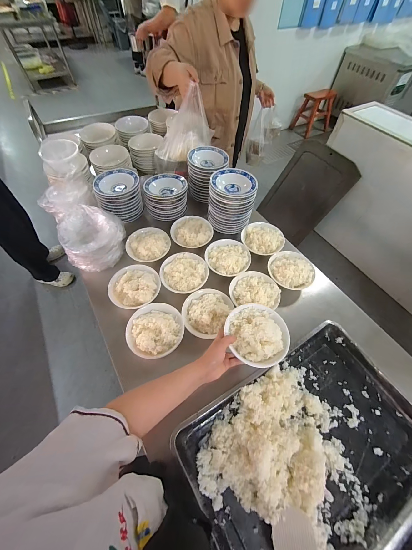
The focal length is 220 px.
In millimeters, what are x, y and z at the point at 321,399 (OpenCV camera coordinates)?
(334, 359, 625)

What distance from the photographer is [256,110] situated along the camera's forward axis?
147.9cm

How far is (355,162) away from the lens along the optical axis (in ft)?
5.323

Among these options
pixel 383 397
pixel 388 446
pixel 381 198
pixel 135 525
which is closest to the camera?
pixel 135 525

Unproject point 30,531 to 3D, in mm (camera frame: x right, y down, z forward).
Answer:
(-124, 181, 153)

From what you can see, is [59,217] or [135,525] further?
[59,217]

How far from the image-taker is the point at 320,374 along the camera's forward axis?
2.155ft

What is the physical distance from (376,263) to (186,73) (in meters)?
1.920

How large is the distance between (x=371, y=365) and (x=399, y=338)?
1216 millimetres

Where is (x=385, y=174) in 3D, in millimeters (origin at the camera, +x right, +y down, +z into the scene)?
(1239, -694, 1490)

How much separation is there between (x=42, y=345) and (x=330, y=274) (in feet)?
7.694

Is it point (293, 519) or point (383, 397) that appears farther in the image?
point (383, 397)

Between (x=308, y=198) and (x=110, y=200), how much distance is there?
1578 millimetres

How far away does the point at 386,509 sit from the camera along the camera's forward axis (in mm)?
493

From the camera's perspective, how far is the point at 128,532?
8.93 inches

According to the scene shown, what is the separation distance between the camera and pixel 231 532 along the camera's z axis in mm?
473

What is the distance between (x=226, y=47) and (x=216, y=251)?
1023 mm

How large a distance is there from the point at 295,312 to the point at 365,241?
1.500m

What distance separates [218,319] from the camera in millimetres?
690

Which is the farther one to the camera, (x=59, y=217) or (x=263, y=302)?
(x=59, y=217)

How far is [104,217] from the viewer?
0.785 metres

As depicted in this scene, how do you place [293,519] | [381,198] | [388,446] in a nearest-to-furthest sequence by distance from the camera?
[293,519] → [388,446] → [381,198]

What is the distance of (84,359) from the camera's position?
143.6 cm
